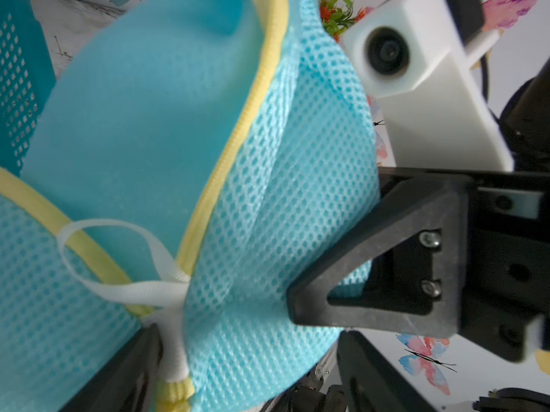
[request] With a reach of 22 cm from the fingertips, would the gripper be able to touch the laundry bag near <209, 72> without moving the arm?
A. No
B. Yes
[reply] B.
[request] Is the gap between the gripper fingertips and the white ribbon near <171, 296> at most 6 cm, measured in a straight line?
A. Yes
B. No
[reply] A.
